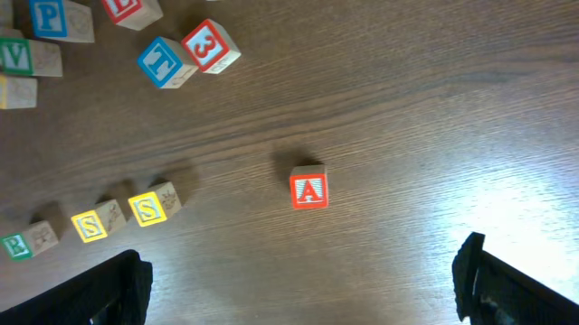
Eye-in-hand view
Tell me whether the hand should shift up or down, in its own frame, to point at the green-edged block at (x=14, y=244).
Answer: down
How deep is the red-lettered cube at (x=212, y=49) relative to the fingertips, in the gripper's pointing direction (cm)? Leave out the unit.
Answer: 17.8
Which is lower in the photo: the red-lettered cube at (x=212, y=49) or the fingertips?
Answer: The fingertips
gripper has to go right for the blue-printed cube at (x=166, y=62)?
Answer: Nope
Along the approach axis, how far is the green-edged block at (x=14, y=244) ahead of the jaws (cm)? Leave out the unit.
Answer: 17.2
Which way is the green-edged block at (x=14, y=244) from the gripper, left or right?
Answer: left
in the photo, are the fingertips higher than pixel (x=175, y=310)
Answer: Yep
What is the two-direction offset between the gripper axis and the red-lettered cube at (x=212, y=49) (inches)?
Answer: 2.4 left, then 2.2 up
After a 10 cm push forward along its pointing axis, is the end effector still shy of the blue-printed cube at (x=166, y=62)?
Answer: Yep
